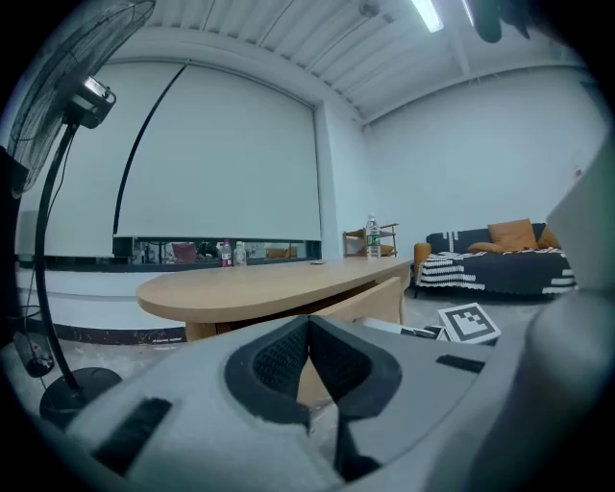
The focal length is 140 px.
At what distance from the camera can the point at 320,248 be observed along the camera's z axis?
64.98 inches

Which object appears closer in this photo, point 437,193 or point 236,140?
point 236,140

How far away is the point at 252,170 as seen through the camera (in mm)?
1145

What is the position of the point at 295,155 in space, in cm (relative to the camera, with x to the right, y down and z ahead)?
(-14.2, -101.3, 145.5)

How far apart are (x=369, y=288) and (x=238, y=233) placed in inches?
40.41

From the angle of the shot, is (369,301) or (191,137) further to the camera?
(191,137)

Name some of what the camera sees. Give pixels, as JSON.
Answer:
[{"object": "sofa", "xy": [500, 259]}]

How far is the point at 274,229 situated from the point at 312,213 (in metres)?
0.50

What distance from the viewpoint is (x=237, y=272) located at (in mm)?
438

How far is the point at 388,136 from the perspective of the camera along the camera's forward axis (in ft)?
6.30

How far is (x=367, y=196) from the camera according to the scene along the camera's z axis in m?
1.92

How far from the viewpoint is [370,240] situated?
0.68m

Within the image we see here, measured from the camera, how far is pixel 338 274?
0.32 metres

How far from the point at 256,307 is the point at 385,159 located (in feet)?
8.97

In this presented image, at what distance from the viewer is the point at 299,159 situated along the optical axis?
1.49 m

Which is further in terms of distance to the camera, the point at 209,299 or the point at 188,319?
the point at 209,299

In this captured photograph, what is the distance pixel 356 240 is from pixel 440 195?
4.391 ft

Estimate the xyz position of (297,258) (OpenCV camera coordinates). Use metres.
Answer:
(-0.126, 0.138, 1.670)
